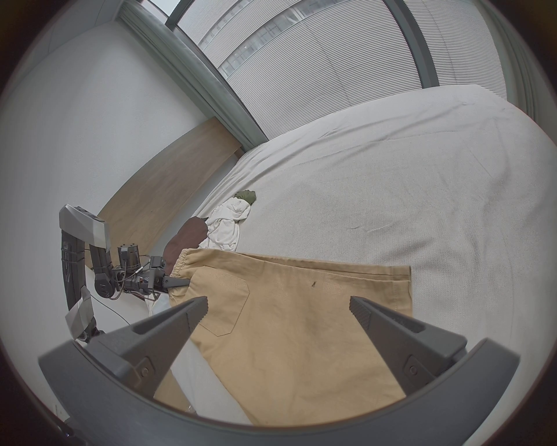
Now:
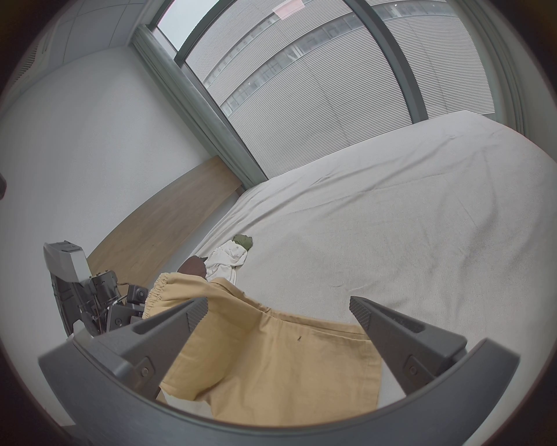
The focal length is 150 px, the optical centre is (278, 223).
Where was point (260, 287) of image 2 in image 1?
[267, 237]
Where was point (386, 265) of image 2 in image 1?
[406, 206]
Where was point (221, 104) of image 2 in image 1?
[217, 67]
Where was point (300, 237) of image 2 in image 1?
[308, 185]
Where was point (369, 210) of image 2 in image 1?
[383, 157]
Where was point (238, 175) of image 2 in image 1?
[237, 137]
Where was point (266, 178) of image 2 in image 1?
[267, 139]
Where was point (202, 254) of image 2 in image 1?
[203, 215]
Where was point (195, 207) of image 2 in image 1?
[193, 170]
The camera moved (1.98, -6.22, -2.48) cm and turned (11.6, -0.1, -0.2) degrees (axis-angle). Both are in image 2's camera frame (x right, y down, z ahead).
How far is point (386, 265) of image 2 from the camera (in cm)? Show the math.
Same point in image 1: (406, 206)
Lens distortion: too large to triangulate
Depth by eye ≈ 23.2 cm
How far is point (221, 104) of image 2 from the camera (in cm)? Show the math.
Same point in image 1: (217, 67)
Lens distortion: too large to triangulate
Depth by eye ≈ 111.4 cm
